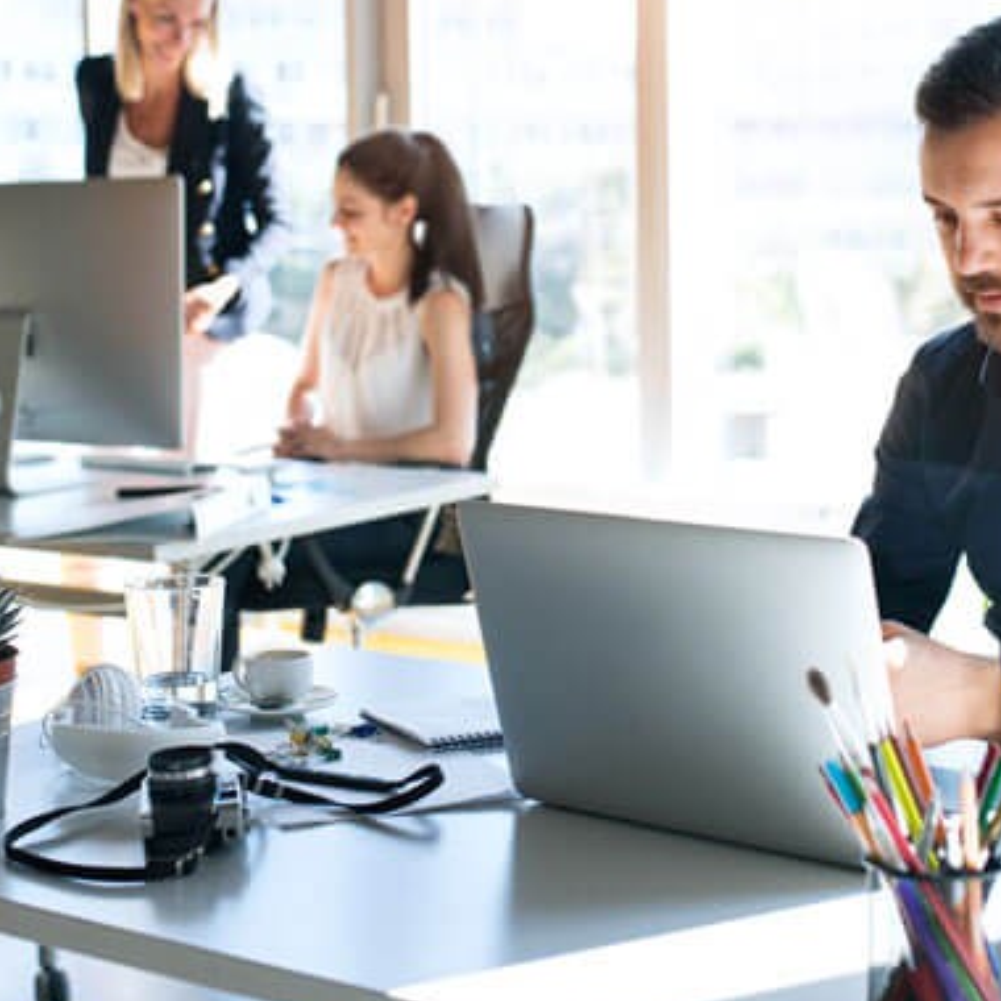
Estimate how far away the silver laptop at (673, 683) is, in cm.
135.2
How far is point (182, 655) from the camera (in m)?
1.73
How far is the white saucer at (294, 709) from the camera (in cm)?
184.0
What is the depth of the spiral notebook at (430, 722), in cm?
175.6
